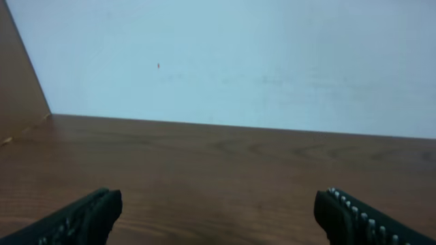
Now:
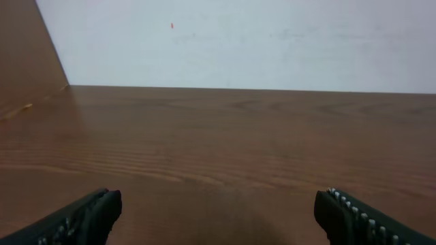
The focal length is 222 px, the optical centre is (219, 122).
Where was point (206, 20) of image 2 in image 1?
[192, 62]
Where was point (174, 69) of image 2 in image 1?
[159, 104]
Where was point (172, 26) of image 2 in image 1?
[158, 66]
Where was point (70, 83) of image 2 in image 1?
[52, 112]
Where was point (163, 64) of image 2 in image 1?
[148, 100]
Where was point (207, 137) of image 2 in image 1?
[190, 184]
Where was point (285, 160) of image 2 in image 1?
[260, 212]
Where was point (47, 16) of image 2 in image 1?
[30, 48]
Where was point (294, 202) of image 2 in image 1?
out of view
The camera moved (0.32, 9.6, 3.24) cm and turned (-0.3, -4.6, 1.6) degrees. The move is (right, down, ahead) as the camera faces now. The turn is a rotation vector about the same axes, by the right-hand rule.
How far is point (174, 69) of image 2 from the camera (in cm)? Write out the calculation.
In image 1: (159, 104)
Lens distortion: small
Corrected for the turn = (159, 104) rotated by (0.3, 4.6, -1.6) degrees = (177, 105)
Disparity in y = 105 - 69 = 36 px
Pixels from centre = 105 - 122 = -17 px
Depth = (focal length × move down - pixels from centre × move ahead) / disparity = (222 × 9.6 - (-17) × 3.24) / 36 = (2131.2 - (-55.08)) / 36 = 2186.28 / 36 = 60.7 cm
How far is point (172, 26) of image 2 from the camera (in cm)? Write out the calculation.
In image 1: (158, 66)
Lens distortion: small
Corrected for the turn = (158, 66) rotated by (0.3, 4.6, -1.6) degrees = (175, 67)
Disparity in y = 67 - 26 = 41 px
Pixels from centre = 67 - 122 = -55 px
Depth = (focal length × move down - pixels from centre × move ahead) / disparity = (222 × 9.6 - (-55) × 3.24) / 41 = (2131.2 - (-178.2)) / 41 = 2309.4 / 41 = 56.3 cm
